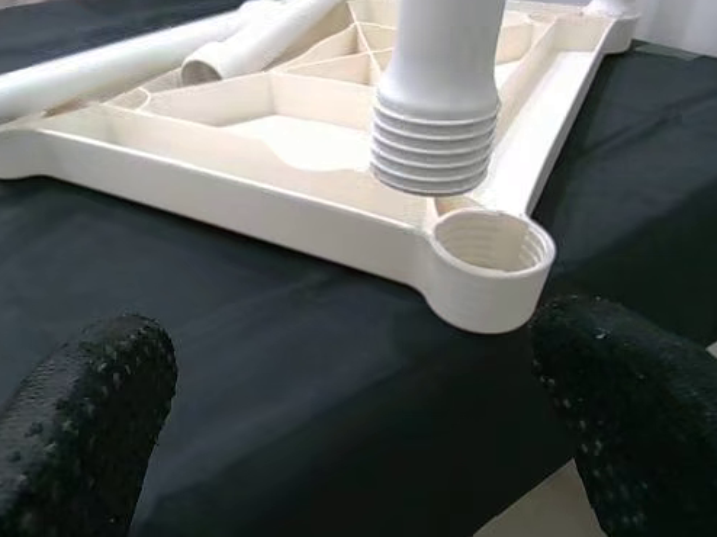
**Question:** What's the round corner socket at column 491, row 244's width?
**Answer:** roughly 4.4 cm

**Question:** What is the depth value of the round corner socket at column 491, row 244?
**Answer:** roughly 24.8 cm

